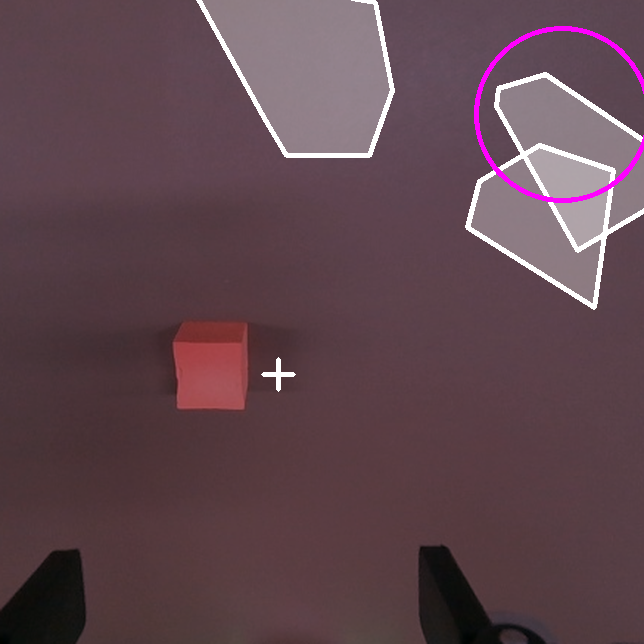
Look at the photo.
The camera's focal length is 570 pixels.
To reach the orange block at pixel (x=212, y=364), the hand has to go left.
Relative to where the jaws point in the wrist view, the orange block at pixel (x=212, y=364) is 9 mm up.
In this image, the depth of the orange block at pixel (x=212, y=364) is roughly 484 mm.
